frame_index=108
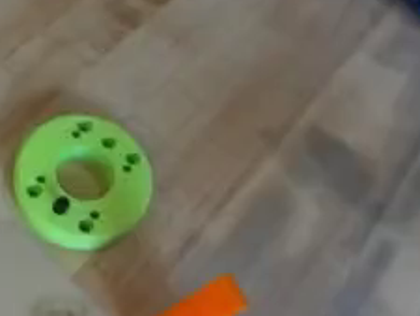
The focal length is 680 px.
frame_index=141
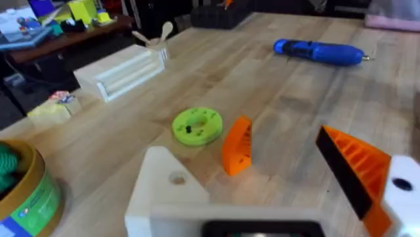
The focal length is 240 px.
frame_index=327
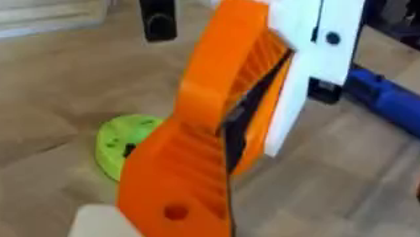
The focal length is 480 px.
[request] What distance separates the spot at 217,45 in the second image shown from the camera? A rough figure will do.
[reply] That's 750 millimetres.
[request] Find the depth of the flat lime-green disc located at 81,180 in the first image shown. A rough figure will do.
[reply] Close to 446 millimetres.
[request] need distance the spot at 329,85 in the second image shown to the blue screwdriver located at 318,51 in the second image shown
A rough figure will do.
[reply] roughly 105 millimetres
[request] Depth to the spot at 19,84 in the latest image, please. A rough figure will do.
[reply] 492 millimetres or so.
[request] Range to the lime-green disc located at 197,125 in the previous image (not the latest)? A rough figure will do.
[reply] Its depth is about 446 millimetres.
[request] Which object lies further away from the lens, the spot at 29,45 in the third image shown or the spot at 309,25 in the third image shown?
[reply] The spot at 29,45 in the third image shown.
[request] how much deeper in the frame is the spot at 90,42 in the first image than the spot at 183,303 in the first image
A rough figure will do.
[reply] The spot at 90,42 in the first image is farther by 145 millimetres.
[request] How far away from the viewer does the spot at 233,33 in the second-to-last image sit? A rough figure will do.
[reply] Maybe 806 millimetres.
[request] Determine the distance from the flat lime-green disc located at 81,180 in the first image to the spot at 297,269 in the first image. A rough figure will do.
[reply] roughly 159 millimetres
